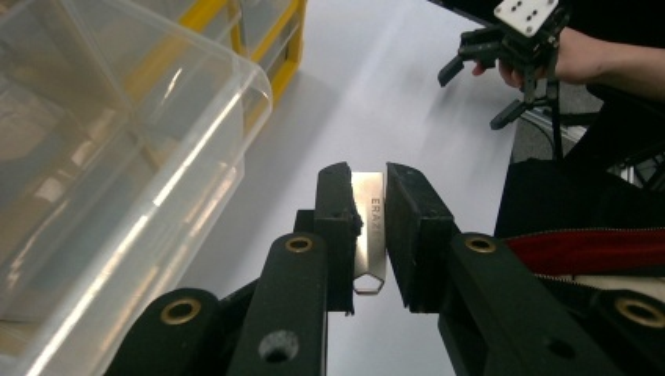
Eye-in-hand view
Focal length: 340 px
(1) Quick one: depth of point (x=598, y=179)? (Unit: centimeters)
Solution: 45.9 centimeters
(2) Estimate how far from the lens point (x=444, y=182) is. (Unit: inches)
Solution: 17.8 inches
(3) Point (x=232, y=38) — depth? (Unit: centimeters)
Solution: 27.1 centimeters
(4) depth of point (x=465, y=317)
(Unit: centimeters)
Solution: 7.4 centimeters
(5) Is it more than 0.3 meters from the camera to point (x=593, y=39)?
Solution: yes
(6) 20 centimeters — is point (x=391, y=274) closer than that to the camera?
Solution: no
